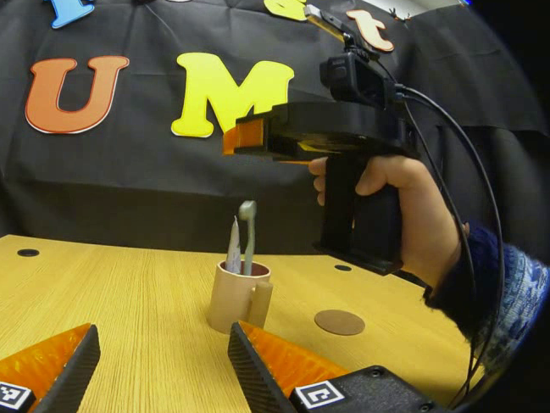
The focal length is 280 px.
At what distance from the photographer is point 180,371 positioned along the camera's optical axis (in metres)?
0.214

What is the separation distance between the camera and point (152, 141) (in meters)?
0.599

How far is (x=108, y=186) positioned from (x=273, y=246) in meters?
0.482

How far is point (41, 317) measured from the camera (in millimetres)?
209

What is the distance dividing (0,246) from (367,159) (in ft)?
2.295

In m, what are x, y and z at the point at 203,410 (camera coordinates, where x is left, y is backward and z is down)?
(0.038, -0.167, 0.197)

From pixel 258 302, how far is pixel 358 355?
0.170m

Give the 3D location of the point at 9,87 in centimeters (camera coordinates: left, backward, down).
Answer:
(66.7, -40.5, -41.2)

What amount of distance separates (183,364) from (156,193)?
1.597 ft

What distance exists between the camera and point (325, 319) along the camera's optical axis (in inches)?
15.87

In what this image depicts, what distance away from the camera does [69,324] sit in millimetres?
222

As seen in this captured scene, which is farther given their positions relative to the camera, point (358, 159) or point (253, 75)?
point (253, 75)

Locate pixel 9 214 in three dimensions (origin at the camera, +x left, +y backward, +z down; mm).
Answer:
(670, -449, 13)

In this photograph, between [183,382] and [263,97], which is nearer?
[183,382]

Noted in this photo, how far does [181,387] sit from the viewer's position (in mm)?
189

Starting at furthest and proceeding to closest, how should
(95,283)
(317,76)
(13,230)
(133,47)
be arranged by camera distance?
(317,76), (133,47), (13,230), (95,283)

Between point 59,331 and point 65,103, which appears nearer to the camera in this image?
point 59,331

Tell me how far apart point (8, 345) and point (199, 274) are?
39.7cm

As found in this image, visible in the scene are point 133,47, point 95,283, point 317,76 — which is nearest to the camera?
point 95,283

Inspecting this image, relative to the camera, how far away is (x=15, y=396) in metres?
0.032

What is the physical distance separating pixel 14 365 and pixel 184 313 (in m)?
0.310

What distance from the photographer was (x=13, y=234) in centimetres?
46.2

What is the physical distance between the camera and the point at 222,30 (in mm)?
678
